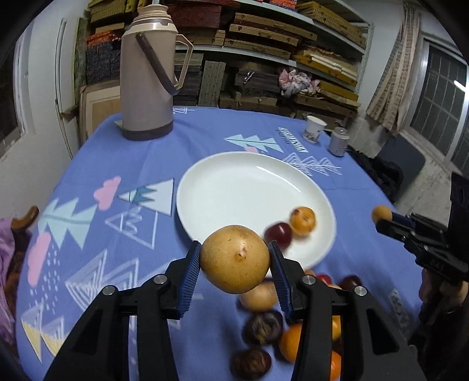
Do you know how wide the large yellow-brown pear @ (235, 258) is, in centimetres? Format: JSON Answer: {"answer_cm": 4.4}
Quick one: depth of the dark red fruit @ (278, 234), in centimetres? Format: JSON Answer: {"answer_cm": 22.3}
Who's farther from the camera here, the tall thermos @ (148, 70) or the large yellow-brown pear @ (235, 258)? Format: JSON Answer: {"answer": "tall thermos"}
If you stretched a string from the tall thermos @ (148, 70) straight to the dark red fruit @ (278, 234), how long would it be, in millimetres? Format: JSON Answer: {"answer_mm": 434}
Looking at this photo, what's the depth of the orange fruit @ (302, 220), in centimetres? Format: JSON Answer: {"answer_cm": 24.9}
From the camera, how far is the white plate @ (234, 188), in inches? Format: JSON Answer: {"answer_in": 12.9}
